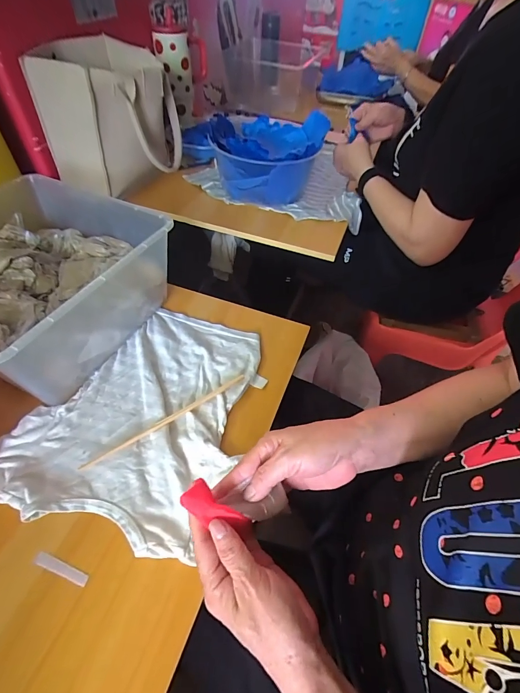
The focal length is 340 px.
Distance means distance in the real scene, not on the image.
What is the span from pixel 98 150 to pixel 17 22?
31.6 centimetres

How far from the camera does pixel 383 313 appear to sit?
787 millimetres

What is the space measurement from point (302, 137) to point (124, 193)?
393mm

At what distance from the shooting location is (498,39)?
1.571 ft

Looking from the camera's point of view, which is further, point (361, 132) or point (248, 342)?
point (361, 132)

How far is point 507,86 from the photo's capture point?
546 millimetres

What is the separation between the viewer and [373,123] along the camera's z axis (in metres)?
0.759

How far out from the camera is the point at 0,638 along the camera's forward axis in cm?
30.2

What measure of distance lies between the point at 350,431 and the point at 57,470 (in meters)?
0.337

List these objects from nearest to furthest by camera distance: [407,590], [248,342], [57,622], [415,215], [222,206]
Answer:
[407,590], [57,622], [248,342], [415,215], [222,206]

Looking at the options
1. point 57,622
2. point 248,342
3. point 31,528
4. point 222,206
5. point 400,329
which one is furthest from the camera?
point 400,329

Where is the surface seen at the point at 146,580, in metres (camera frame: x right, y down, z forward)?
(-0.112, 0.231, 0.331)

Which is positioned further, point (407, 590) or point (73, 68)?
point (73, 68)

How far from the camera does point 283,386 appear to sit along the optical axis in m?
0.485

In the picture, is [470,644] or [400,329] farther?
[400,329]

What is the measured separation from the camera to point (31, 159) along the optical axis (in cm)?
67.6

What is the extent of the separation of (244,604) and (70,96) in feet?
2.465

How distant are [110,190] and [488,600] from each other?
77.7 cm

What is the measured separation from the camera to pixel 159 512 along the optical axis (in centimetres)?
36.9

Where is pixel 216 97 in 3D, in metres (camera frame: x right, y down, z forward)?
(-0.155, -0.884, 1.192)

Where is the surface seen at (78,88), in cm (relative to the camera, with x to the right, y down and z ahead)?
(-29.7, -42.2, 55.1)

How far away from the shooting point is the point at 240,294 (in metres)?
1.122
